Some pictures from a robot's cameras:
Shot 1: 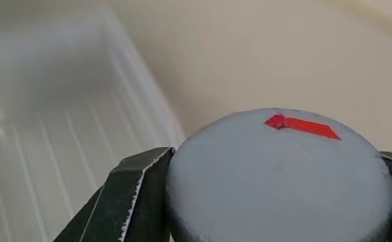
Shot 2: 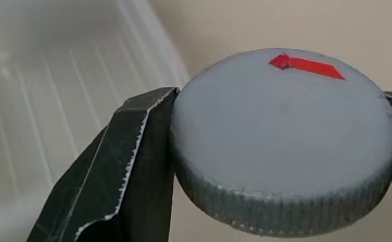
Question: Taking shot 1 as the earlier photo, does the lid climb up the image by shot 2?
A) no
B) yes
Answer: B

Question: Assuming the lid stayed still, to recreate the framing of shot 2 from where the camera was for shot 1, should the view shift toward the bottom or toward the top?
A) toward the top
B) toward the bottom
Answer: B

